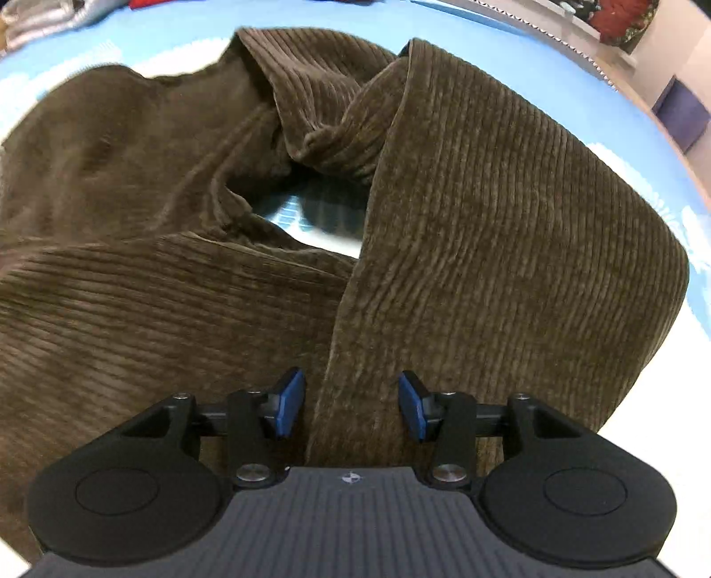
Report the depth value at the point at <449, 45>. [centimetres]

41.2 centimetres

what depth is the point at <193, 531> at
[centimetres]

3.9 centimetres

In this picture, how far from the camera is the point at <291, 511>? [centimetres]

4.8 centimetres

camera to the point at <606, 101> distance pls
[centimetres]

50.7 centimetres

